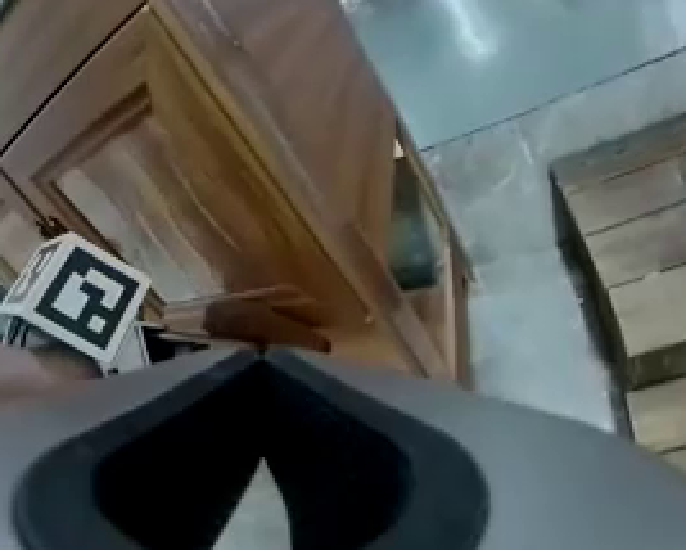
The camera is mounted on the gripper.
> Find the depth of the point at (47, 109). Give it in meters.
0.224 meters
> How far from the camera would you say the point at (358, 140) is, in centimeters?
36.7 centimeters
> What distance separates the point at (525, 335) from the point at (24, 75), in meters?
0.766 meters
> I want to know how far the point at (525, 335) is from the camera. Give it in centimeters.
67.6 centimeters
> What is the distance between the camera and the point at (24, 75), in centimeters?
20.4 centimeters
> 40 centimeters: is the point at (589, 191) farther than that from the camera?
Yes
